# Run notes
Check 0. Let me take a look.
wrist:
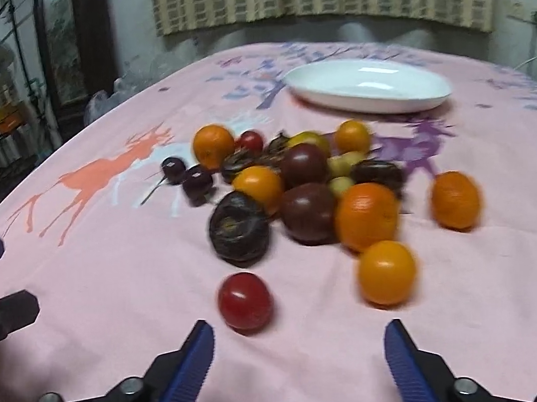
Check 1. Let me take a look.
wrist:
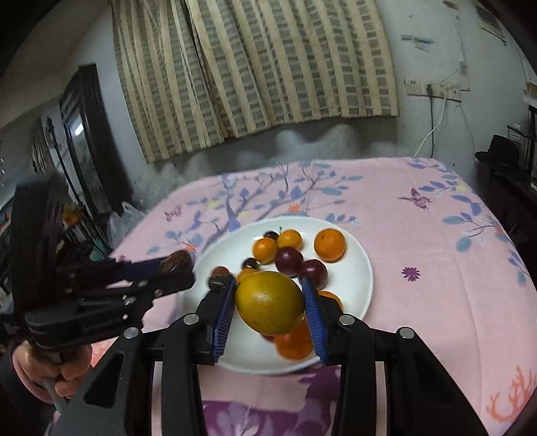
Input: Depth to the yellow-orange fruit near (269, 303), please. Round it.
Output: 10 centimeters
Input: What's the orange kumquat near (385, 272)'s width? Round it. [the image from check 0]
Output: 3 centimeters
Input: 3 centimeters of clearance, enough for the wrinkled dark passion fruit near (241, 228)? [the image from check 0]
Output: no
